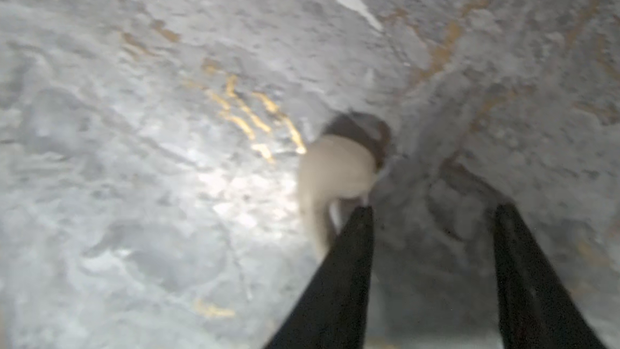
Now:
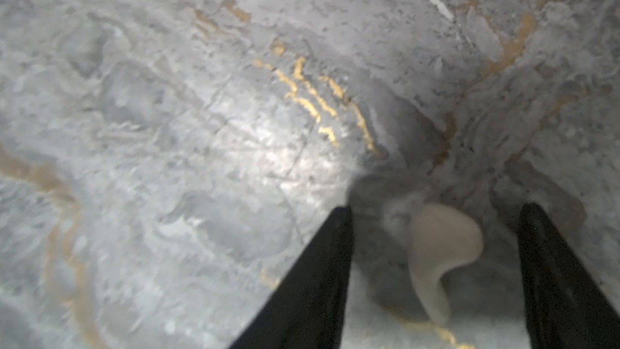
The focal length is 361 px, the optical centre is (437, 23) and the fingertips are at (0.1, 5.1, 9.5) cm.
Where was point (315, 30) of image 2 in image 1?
[246, 47]
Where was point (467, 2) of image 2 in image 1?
[395, 13]
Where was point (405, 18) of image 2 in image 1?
[336, 31]
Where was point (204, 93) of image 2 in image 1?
[133, 118]
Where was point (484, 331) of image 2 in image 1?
[428, 342]
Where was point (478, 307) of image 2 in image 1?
[421, 318]
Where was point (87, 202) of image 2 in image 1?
[4, 242]
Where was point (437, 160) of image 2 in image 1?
[372, 170]
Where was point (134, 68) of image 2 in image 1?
[57, 95]
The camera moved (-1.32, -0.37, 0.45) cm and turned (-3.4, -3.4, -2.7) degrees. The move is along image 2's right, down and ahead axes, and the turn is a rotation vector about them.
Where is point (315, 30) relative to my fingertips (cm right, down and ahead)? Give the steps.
Same point in image 1: (246, 47)
Lens distortion: small
With the camera's turn undone = (246, 47) rotated by (3.4, 3.4, 2.7) degrees = (272, 17)
Shift in x = 272 − 315 = -43 px
Pixels from centre = 272 − 437 = -165 px
Depth = (focal length × move right − pixels from centre × move ahead) / shift = (361 × (-1.32) − (-165) × 0.45) / (-43) = (-476.52 − (-74.25)) / (-43) = -402.27 / (-43) = 9.4 cm
Right of the camera = (x − centre x) × depth / focal length = (315 − 437) × 9.4 / 361 = -3.2 cm
Down from the camera = (y − centre y) × depth / focal length = (30 − 23) × 9.4 / 361 = 0.2 cm
Offset = (right, down, depth) − fingertips = (-3.2, 0.2, 9.4) − (0.1, 5.1, 9.5) = (-3.3, -4.9, -0.1) cm
Between the fingers? no
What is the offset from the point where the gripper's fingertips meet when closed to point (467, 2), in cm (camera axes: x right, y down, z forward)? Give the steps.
Same point in image 1: (395, 13)
Lens distortion: small
With the camera's turn undone = (395, 13) rotated by (3.4, 3.4, 2.7) degrees = (417, -10)
Shift in x = 417 − 467 = -50 px
Pixels from centre = 417 − 437 = -20 px
Depth = (focal length × move right − pixels from centre × move ahead) / shift = (361 × (-1.32) − (-20) × 0.45) / (-50) = (-476.52 − (-9)) / (-50) = -467.52 / (-50) = 9.4 cm
Right of the camera = (x − centre x) × depth / focal length = (467 − 437) × 9.4 / 361 = 0.8 cm
Down from the camera = (y − centre y) × depth / focal length = (2 − 23) × 9.4 / 361 = -0.5 cm
Offset = (right, down, depth) − fingertips = (0.8, -0.5, 9.4) − (0.1, 5.1, 9.5) = (0.7, -5.6, -0.1) cm
Between the fingers? no
